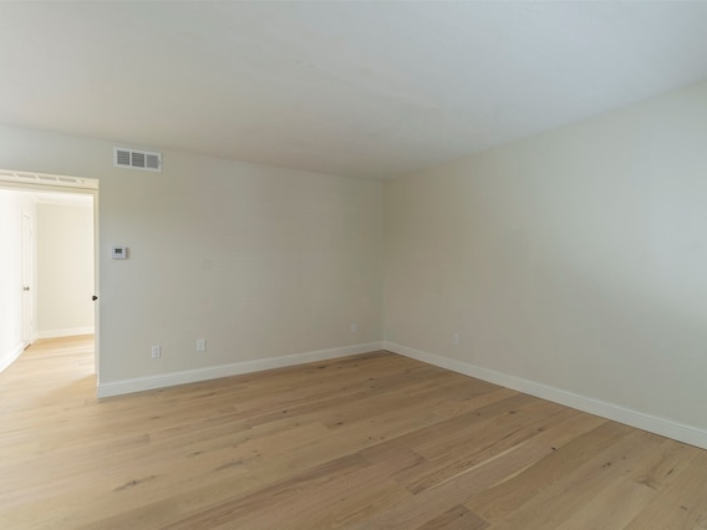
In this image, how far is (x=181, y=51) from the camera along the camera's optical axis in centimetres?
212

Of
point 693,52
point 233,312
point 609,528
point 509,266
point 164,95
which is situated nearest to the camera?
point 609,528

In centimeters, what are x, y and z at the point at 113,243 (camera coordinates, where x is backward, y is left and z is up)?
(-367, 239, 22)

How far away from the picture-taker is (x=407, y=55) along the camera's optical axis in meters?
2.11

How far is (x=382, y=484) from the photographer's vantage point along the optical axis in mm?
2083

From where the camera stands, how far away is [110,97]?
106 inches

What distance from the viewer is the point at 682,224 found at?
8.10 ft

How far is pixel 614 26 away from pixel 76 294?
8306 mm

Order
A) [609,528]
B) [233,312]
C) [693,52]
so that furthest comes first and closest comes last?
[233,312] → [693,52] → [609,528]

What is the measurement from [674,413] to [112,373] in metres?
4.91

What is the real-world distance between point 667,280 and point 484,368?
193cm

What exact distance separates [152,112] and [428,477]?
338cm

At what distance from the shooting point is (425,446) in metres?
2.52

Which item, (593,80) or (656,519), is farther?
(593,80)

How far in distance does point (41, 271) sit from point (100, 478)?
584 centimetres

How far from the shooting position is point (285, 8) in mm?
1740

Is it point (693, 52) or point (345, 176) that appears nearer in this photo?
point (693, 52)

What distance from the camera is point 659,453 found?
2331mm

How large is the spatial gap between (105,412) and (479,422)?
324 cm

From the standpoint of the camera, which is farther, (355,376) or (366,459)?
(355,376)

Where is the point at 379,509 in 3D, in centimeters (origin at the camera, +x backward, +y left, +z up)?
(-187, -14, -130)

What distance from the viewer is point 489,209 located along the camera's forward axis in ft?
12.6

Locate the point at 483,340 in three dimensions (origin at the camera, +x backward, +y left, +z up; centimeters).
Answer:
(-391, -147, -85)
